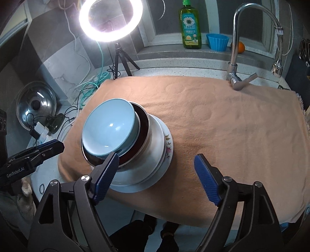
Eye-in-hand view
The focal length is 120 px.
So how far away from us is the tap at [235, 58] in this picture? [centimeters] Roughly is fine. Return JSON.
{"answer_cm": 28}
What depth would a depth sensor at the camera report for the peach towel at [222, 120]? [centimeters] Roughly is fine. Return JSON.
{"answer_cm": 27}
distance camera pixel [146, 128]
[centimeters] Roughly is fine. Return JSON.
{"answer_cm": 19}
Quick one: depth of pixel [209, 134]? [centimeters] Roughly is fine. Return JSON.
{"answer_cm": 26}
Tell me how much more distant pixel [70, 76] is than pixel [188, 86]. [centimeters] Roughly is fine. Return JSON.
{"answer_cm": 15}
